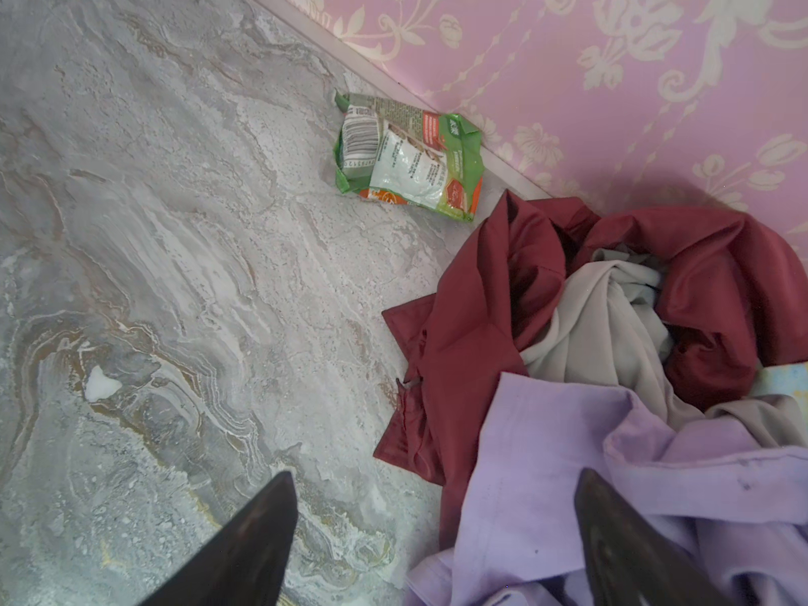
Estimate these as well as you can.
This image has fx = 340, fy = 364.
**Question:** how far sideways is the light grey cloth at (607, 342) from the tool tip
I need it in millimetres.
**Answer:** From here, 109 millimetres to the right.

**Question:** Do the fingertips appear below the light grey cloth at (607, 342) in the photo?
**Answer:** Yes.

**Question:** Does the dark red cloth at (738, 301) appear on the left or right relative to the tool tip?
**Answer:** That's right.

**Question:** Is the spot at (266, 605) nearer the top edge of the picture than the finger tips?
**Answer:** No.

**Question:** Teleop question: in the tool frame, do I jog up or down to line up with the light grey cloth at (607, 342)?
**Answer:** Move down.

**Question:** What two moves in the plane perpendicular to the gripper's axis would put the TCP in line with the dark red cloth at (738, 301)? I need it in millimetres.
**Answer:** The gripper should go 220 millimetres to the right and 25 millimetres down.

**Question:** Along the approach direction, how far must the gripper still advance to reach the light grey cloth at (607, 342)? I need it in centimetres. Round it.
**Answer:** 11 centimetres along the approach axis.

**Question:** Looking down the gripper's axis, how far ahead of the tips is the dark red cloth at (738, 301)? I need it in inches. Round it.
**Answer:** Around 6 inches to go.

